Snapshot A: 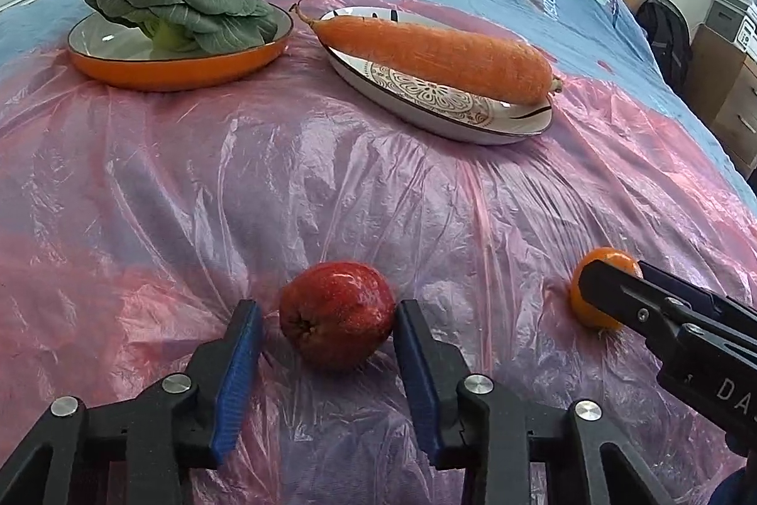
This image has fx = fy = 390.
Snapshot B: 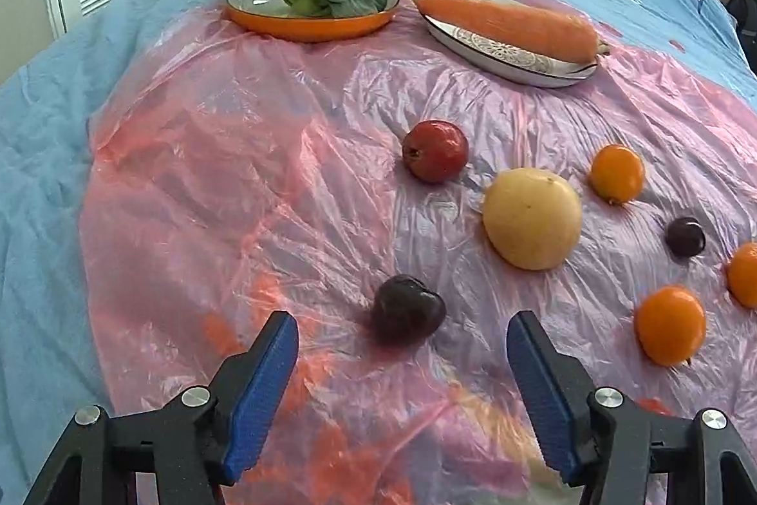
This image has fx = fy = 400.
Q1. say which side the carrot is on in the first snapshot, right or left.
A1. right

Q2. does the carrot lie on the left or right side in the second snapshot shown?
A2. right

